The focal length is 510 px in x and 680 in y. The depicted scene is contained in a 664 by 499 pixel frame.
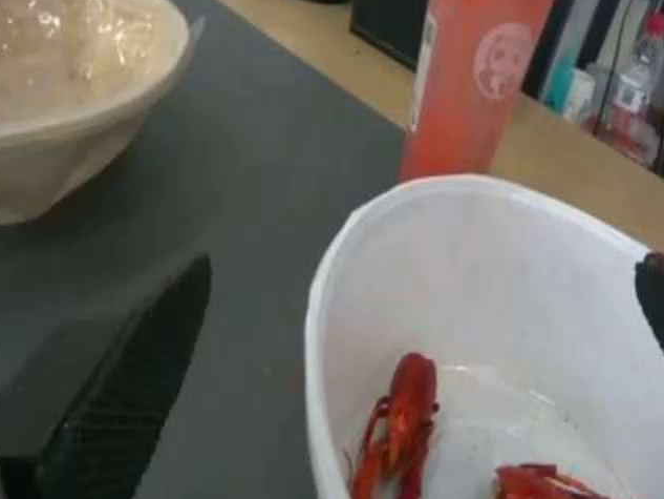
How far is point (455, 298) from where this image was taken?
0.906 feet

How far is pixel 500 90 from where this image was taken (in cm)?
31.1

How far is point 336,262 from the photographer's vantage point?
206 mm

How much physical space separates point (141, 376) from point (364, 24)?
2.026 ft

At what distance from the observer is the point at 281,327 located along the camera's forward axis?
0.313 metres

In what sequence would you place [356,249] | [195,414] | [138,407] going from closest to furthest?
[138,407] → [356,249] → [195,414]

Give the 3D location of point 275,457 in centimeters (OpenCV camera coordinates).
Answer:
(-2.7, 7.8, 25.5)

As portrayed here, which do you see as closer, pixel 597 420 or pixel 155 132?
pixel 597 420

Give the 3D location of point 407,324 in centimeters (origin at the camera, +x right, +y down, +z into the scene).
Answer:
(4.1, 3.0, 26.9)

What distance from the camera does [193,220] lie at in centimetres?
35.7

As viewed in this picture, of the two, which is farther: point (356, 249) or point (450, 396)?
point (450, 396)

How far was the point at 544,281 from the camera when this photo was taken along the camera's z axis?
0.280 metres

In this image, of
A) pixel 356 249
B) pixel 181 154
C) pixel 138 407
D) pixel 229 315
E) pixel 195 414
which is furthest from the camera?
pixel 181 154

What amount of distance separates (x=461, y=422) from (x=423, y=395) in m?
0.038

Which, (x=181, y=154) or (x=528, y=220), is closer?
(x=528, y=220)

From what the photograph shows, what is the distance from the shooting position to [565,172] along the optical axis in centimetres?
56.0

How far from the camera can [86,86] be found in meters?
0.389

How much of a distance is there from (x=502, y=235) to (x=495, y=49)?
0.279ft

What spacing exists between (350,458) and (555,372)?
0.127 m

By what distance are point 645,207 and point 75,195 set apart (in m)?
0.567

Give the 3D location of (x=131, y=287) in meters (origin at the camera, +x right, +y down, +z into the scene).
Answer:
(-0.115, 0.017, 0.307)

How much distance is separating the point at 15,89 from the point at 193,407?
21.4cm

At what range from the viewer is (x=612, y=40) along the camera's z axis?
4.155ft
